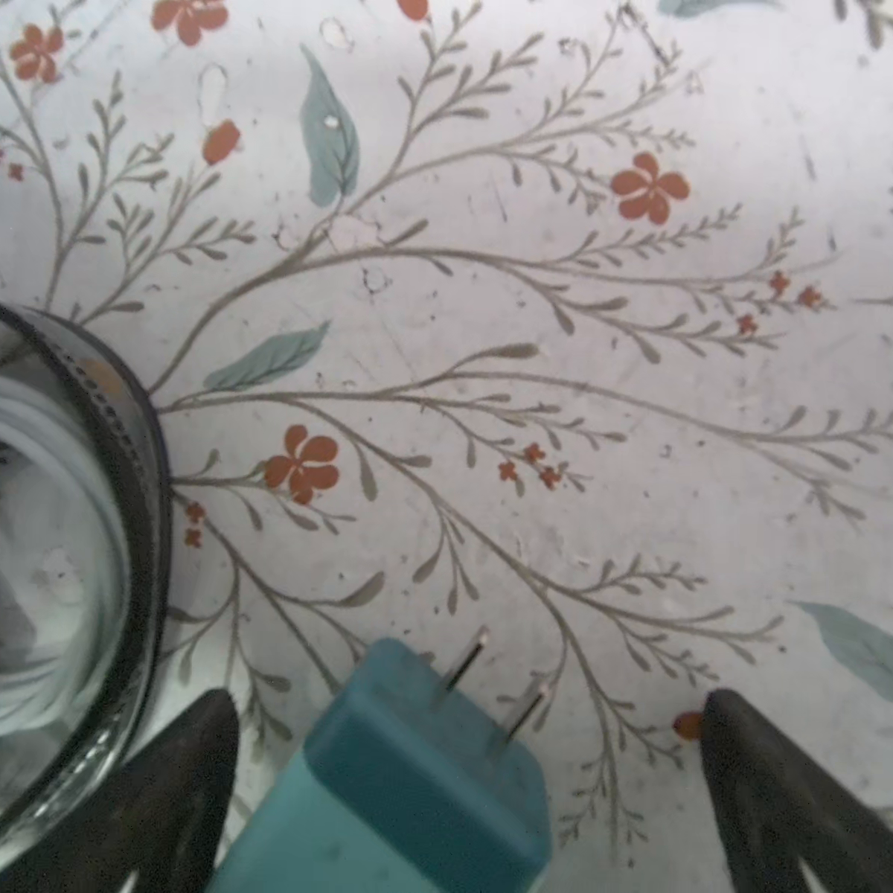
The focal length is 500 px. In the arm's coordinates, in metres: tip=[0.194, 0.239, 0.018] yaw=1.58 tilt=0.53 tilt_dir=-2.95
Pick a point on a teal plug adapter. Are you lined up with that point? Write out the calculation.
Teal plug adapter: pixel (405, 772)
Going straight down, the gripper lands at: (474, 722)
Gap right in the image ≈ -0.008 m
Gap up in the image ≈ 0.002 m
Image right, in the arm's axes = (cos(yaw), sin(yaw)) = (cos(1.58), sin(1.58)) = (-0.009, 1.000)
Image up, in the arm's axes = (-sin(yaw), cos(yaw)) = (-1.000, -0.009)
Move = gap right * image right + gap up * image up = -0.008 * (-0.009, 1.000) + 0.002 * (-1.000, -0.009) = (-0.002, -0.008) m
Target = tip + move = (0.194, 0.239) + (-0.002, -0.008) = (0.192, 0.231) m
Distance to move = sqrt((-0.002)^2 + (-0.008)^2) = 0.008 m
Lined up (within 0.02 m)? 0.008 < 0.02, so yes
